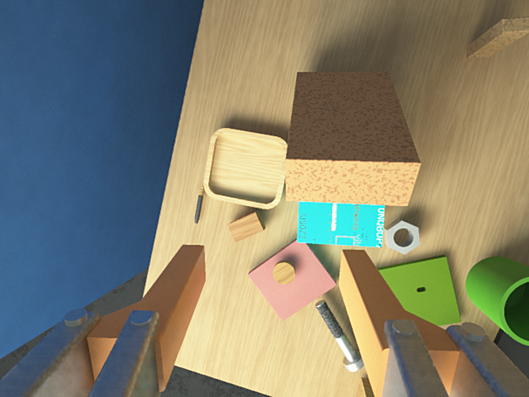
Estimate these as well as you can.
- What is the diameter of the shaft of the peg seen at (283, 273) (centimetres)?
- ~3.0 cm.
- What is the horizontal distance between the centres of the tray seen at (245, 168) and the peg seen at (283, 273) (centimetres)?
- ~15.1 cm.
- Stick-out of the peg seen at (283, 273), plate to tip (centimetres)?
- ~1.2 cm.
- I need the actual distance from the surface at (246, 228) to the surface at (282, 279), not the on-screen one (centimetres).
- ~8.4 cm.
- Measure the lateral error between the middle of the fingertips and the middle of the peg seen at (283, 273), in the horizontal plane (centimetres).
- ~10.9 cm.
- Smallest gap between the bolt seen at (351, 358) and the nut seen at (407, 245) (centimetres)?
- ~11.2 cm.
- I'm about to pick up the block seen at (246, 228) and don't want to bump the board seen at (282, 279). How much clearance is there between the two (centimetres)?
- ~3.7 cm.
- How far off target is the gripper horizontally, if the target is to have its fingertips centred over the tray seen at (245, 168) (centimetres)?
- ~8.1 cm.
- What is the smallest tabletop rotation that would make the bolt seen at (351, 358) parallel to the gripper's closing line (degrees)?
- ~57°.
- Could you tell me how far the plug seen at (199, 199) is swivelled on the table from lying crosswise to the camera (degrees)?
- ~79°.
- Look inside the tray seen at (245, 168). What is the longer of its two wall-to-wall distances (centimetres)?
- ~9.6 cm.
